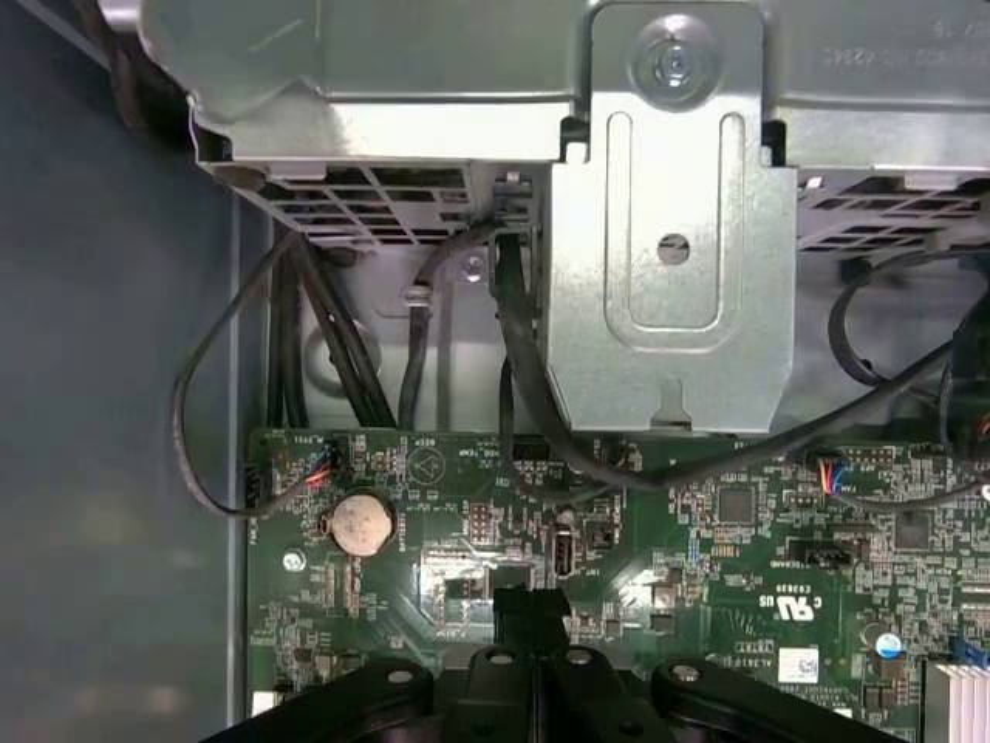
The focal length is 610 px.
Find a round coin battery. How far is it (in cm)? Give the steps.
Position in the image: (359, 525)
Edge pixels: (338, 503), (381, 545)
Span in the image = √((381 − 338)² + (545 − 503)²) = 60 px
True span ≈ 2.0 cm
Distance from the camera = focal length × true span ÷ span in the image = 610 × 2.0 ÷ 60 = 20.3 cm
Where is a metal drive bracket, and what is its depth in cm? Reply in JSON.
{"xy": [673, 232], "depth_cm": 12.0}
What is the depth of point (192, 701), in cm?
17.7
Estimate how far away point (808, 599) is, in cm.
20.2
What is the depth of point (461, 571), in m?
0.20
